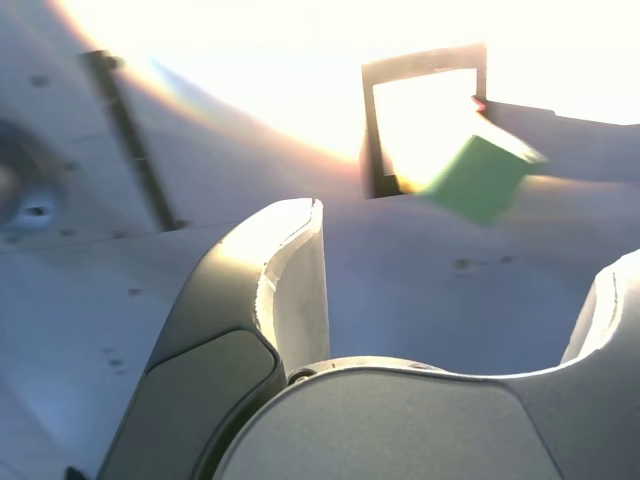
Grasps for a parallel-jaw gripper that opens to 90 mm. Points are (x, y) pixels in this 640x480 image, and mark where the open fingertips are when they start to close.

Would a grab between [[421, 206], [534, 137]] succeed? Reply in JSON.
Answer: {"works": true}

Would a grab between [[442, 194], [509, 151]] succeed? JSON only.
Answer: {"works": false, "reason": "too_narrow"}

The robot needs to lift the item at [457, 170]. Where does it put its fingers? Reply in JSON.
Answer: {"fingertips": [[434, 214], [520, 121]]}

